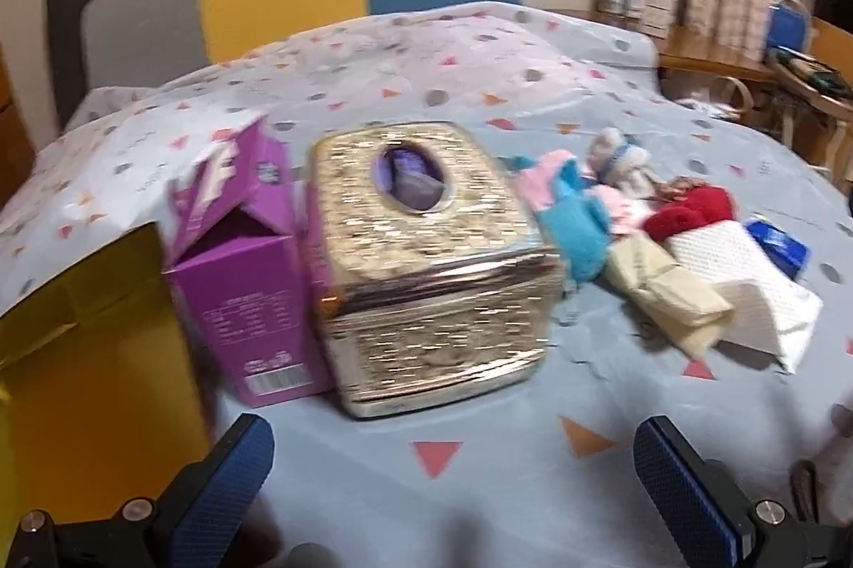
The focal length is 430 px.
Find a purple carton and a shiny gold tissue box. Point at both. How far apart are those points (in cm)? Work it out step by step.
Purple carton: at (245, 277), depth ≈ 18.0 cm
Shiny gold tissue box: at (436, 277), depth ≈ 18.6 cm
Offset across the image ≈ 8.6 cm
Depth offset = 18.6 − 18.0 = 0.6 cm
Total distance = √(offset across the image² + depth offset²) = √(8.6² + 0.6²) = 8.6 cm
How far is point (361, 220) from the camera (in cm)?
20.5
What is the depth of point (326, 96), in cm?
62.8
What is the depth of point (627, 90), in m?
0.630
